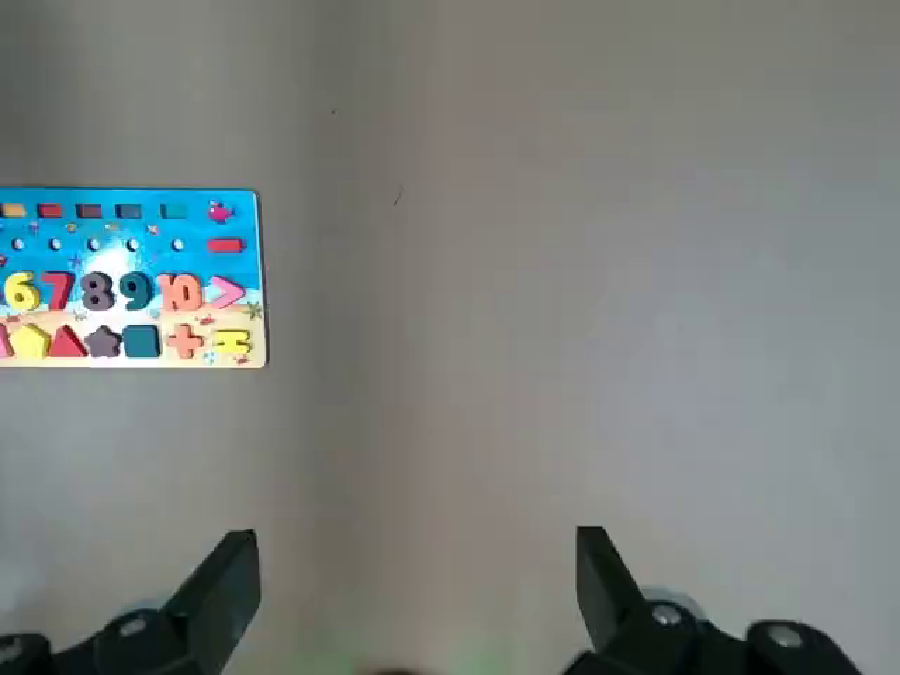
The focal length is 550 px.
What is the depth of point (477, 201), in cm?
52.9
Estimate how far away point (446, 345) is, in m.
0.558
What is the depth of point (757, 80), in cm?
50.0
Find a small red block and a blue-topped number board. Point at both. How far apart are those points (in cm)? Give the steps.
Small red block: at (66, 345), depth ≈ 55.3 cm
Blue-topped number board: at (123, 277), depth ≈ 53.9 cm
Offset across the image ≈ 9.5 cm
Depth offset = 55.3 - 53.9 = 1.4 cm
Total distance = √(offset across the image² + depth offset²) = √(9.5² + 1.4²) = 9.6 cm
